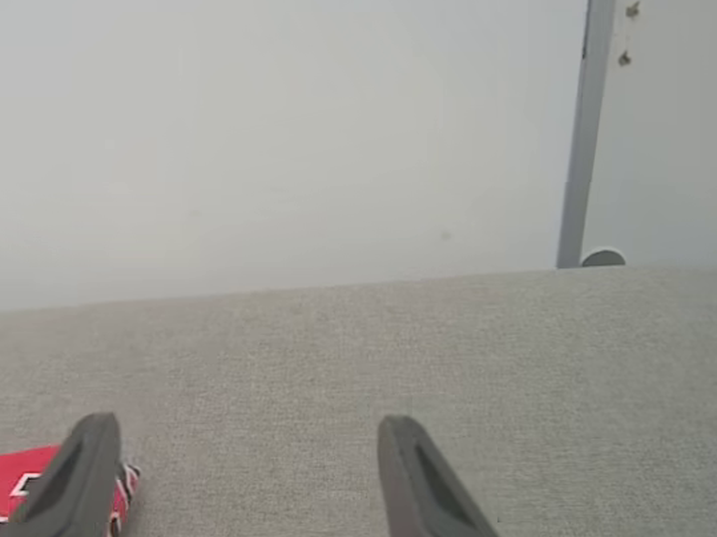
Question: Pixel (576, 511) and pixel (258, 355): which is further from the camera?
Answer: pixel (258, 355)

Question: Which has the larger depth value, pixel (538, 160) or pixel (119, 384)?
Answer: pixel (538, 160)

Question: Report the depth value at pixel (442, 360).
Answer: 0.361 m

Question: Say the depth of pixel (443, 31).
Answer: 0.545 m

